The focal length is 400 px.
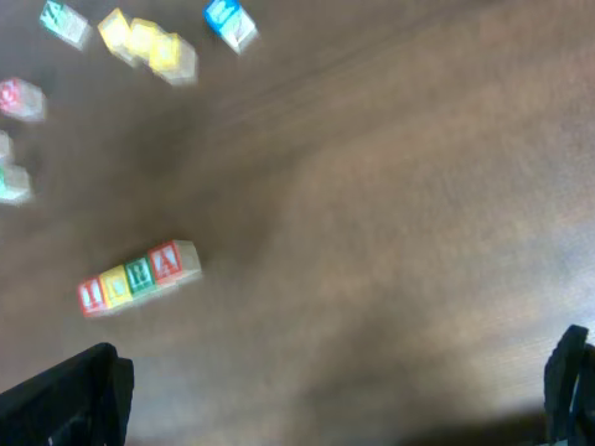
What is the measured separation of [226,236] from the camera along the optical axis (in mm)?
381

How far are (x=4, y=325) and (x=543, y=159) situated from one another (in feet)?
1.869

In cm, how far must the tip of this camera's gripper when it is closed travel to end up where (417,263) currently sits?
24.0

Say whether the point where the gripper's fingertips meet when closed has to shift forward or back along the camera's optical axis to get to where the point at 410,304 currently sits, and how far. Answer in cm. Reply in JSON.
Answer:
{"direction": "forward", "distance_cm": 22.1}

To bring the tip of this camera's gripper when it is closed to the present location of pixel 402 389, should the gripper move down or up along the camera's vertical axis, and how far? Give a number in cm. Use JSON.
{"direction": "down", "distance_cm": 9.7}

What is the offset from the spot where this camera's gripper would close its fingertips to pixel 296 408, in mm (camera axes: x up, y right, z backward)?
(-122, -5, -246)

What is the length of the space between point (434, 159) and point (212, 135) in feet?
0.691

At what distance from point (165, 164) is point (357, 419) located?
29.8 cm

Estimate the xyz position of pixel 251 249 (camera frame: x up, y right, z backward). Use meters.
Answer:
(-0.024, -0.042, -0.370)

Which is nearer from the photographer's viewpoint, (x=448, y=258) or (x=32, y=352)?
(x=448, y=258)

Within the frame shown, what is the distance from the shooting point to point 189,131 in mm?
407

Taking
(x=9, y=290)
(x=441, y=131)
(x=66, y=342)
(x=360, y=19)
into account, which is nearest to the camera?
(x=441, y=131)

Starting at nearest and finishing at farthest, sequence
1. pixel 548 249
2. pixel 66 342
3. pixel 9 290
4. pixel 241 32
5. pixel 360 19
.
pixel 548 249
pixel 360 19
pixel 241 32
pixel 66 342
pixel 9 290

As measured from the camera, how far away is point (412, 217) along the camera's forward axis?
322mm

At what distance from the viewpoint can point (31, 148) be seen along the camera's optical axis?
48.4 centimetres

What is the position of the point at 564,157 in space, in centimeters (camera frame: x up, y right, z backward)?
(4.8, 19.9, -28.7)

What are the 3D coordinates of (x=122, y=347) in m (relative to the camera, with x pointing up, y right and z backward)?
(-0.124, -0.174, -0.409)

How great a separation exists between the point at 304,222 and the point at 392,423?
177mm

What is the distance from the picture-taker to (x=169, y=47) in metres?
0.388

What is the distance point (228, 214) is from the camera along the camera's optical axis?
382 millimetres

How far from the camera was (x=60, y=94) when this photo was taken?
1.566 ft

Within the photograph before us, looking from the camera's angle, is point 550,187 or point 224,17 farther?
point 224,17

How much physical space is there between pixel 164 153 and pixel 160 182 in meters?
0.031

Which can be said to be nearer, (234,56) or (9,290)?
(234,56)

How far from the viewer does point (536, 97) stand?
29.8 cm

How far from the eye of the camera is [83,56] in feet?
1.544

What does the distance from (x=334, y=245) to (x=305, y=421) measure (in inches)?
5.89
